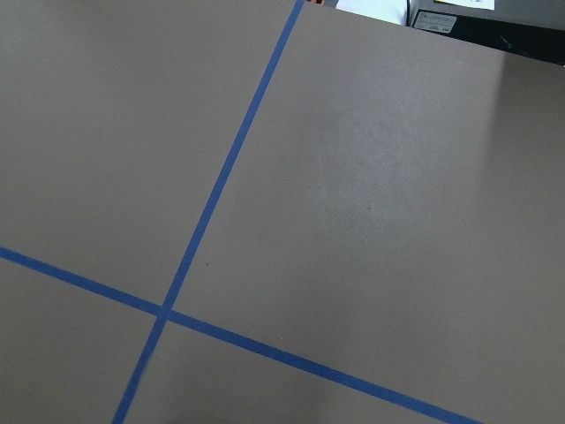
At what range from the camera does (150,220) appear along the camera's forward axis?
0.421m

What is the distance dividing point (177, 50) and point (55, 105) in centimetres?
15.3

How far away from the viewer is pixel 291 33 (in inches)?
19.35

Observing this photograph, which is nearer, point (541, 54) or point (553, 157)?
point (553, 157)

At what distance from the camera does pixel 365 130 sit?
44.9 cm

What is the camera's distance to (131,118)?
45.8cm

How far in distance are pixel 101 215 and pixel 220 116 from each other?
0.166 meters

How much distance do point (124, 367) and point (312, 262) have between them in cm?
20.1

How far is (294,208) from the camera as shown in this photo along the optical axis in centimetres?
42.2

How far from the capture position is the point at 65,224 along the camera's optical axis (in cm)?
42.0

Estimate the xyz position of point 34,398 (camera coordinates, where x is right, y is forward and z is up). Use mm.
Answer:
(-225, 369, -171)

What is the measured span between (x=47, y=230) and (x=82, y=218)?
0.037 meters

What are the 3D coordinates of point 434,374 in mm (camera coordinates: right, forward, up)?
(138, 370, -150)

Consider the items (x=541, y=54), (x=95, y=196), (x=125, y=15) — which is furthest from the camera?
(x=541, y=54)

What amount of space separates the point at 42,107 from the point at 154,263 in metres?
0.233

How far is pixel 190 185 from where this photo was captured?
432 millimetres

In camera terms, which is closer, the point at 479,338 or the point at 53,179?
the point at 479,338

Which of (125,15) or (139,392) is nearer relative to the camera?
(139,392)

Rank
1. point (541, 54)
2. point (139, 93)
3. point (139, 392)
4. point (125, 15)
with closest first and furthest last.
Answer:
point (139, 392)
point (139, 93)
point (125, 15)
point (541, 54)

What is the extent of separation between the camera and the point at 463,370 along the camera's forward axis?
1.215 ft

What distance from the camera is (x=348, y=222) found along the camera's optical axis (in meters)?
0.417

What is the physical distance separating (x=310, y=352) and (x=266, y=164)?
7.71 inches

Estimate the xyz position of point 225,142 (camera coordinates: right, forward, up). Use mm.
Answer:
(-63, 447, 74)
